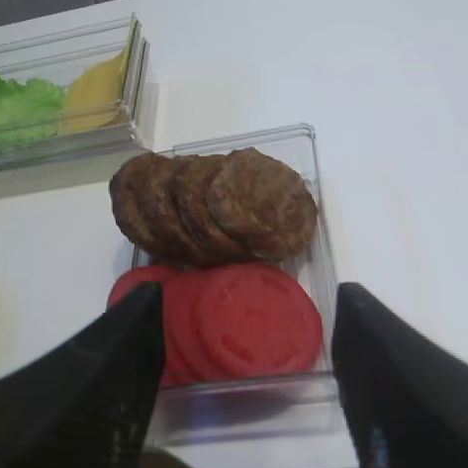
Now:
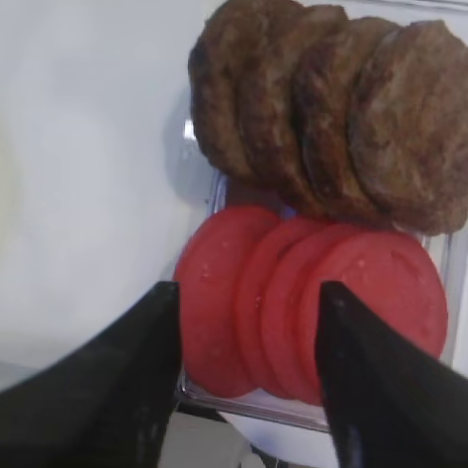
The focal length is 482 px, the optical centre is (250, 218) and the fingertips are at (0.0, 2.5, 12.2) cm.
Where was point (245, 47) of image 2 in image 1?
[141, 175]
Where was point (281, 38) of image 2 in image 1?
[159, 165]
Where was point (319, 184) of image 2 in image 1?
[195, 234]
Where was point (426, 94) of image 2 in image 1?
[252, 180]
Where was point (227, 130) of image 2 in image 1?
[133, 213]
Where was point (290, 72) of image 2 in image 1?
[167, 180]
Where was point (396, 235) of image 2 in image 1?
[262, 266]
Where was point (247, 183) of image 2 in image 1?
[153, 247]
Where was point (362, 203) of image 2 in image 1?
[224, 239]
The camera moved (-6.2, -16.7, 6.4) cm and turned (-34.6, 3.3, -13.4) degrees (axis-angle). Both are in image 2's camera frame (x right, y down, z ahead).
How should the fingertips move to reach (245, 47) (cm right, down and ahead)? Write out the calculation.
In image 1: (141, 175)
Lens distortion: small
Without the rotation = (141, 175) rotated by (34.6, -3.3, 13.4) degrees = (131, -225)
Shift in y = -225 - 47 = -272 px
Pixels from centre = -225 - 218 = -443 px
Depth = (focal length · move down - pixels from centre · move ahead) / shift = (482 · (-16.7) - (-443) · 6.4) / (-272) = (-8049.4 - (-2835.2)) / (-272) = -5214.2 / (-272) = 19.2 cm
Right of the camera = (x - centre x) · depth / focal length = (245 - 250) · 19.2 / 482 = -0.2 cm
Down from the camera = (y - centre y) · depth / focal length = (47 - 218) · 19.2 / 482 = -6.8 cm
From the fingertips = (right, down, depth) - fingertips = (-0.2, -6.8, 19.2) - (0.0, 2.5, 12.2) = (-0.2, -9.3, 7.0) cm
Between the fingers? no
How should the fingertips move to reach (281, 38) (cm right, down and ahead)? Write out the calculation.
In image 1: (159, 165)
Lens distortion: small
Without the rotation = (159, 165) rotated by (34.6, -3.3, 13.4) degrees = (157, -235)
Shift in y = -235 - 38 = -273 px
Pixels from centre = -235 - 218 = -453 px
Depth = (focal length · move down - pixels from centre · move ahead) / shift = (482 · (-16.7) - (-453) · 6.4) / (-273) = (-8049.4 - (-2899.2)) / (-273) = -5150.2 / (-273) = 18.9 cm
Right of the camera = (x - centre x) · depth / focal length = (281 - 250) · 18.9 / 482 = 1.2 cm
Down from the camera = (y - centre y) · depth / focal length = (38 - 218) · 18.9 / 482 = -7.1 cm
From the fingertips = (right, down, depth) - fingertips = (1.2, -7.1, 18.9) - (0.0, 2.5, 12.2) = (1.2, -9.6, 6.7) cm
Between the fingers? no
